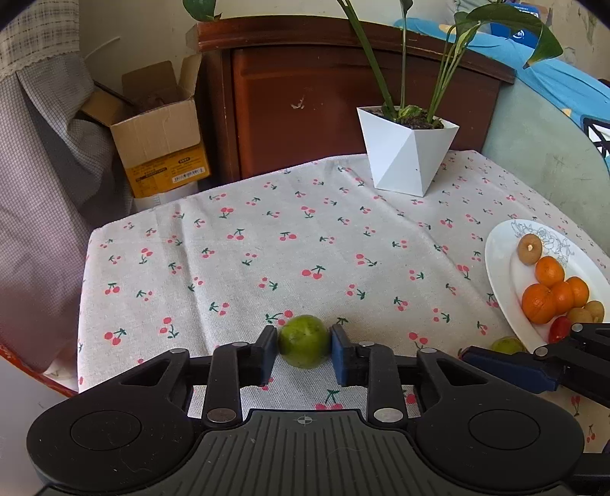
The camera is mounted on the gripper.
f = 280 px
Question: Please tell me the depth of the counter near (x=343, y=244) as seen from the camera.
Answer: approx. 23.2 cm

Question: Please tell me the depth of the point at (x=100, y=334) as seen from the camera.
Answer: approx. 15.6 cm

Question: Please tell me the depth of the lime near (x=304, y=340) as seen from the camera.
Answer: approx. 13.5 cm

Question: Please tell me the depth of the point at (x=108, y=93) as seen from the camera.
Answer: approx. 41.5 cm

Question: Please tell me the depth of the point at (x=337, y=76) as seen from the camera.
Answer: approx. 25.0 cm

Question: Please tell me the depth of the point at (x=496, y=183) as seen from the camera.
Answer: approx. 33.5 cm

